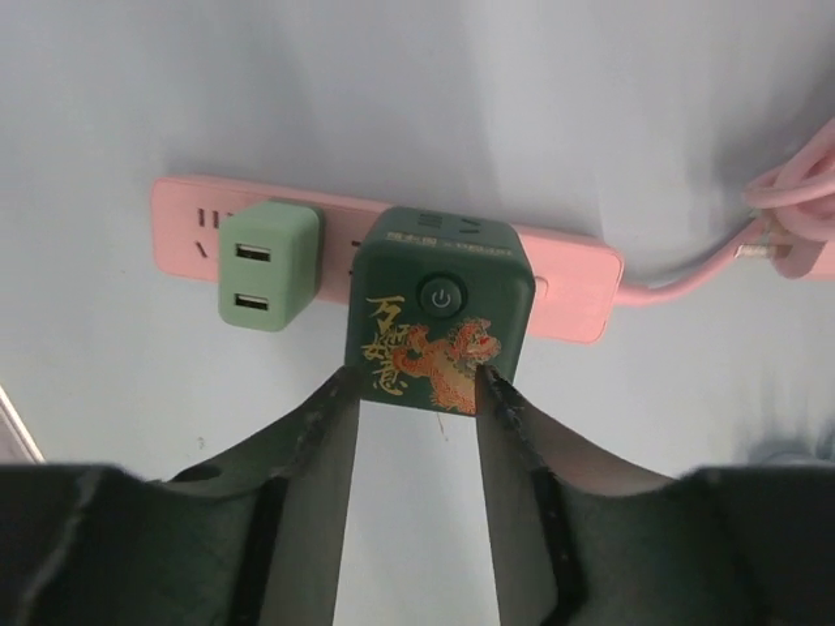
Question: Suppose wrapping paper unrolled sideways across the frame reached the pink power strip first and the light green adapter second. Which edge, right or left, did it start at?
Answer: Right.

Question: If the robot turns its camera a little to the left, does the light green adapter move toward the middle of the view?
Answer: Yes.

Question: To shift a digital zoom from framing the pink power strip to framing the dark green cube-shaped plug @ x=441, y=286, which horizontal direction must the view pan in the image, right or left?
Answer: Left.

